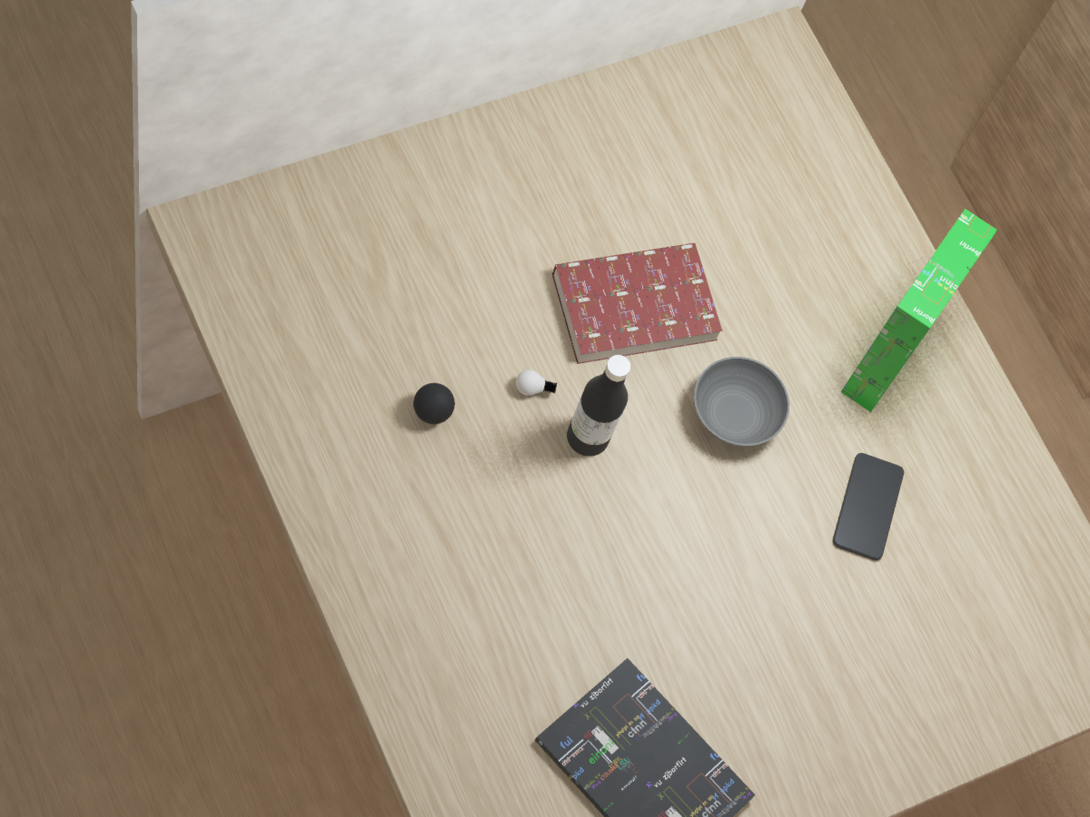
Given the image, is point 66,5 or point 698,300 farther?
point 66,5

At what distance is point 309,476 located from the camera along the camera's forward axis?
3.038 m

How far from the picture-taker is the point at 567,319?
3.189 metres

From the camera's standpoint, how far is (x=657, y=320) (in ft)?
10.440

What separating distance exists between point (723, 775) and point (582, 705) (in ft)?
0.670

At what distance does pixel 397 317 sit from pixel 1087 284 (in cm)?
142.0

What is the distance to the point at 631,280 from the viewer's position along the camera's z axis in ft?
10.505

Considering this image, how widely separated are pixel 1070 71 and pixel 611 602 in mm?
1383

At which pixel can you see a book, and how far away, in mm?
(636, 302), 3189 mm

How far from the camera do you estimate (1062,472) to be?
404.7 cm

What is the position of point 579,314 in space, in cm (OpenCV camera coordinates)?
(4.8, -13.2, 316.7)

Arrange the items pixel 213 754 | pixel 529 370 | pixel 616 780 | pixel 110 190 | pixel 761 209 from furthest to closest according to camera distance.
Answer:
pixel 110 190 > pixel 213 754 > pixel 761 209 > pixel 529 370 > pixel 616 780

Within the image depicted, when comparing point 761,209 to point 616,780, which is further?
point 761,209

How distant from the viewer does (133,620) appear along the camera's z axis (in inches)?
144.39

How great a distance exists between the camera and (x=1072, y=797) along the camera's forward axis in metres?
3.796

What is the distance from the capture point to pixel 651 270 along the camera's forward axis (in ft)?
10.543

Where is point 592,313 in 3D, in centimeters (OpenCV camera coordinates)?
(6.7, -13.3, 317.1)

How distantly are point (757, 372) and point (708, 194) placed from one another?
0.306 m

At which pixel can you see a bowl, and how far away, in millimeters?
(741, 401), 3181 millimeters
